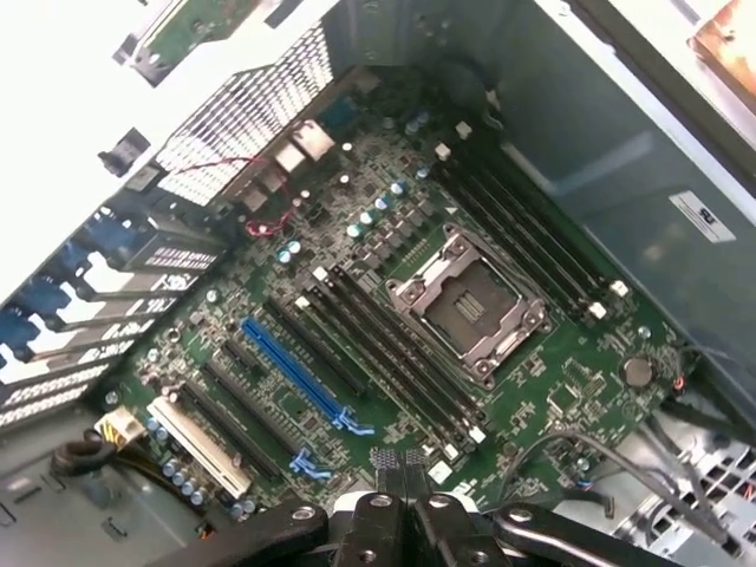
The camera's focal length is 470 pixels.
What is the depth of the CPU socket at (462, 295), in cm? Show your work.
Physical size ~ 8.5 cm
Edges: (426, 263), (517, 345)
Size in the image = sqrt((517 - 426)**2 + (345 - 263)**2) = 122 px
Depth = focal length * physical size / size in the image = 470 * 8.5 / 122 = 32.7 cm
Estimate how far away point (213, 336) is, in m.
0.326
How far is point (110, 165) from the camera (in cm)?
17.4
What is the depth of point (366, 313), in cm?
32.5
